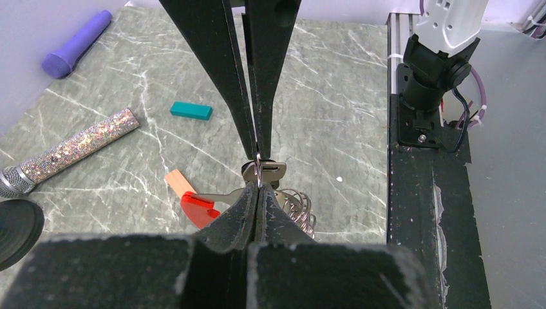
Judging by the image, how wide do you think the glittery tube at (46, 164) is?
about 3.8 cm
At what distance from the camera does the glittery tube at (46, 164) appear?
about 44.3 cm
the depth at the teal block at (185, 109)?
about 52.2 cm
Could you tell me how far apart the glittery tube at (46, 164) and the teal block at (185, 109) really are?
about 23.7 cm
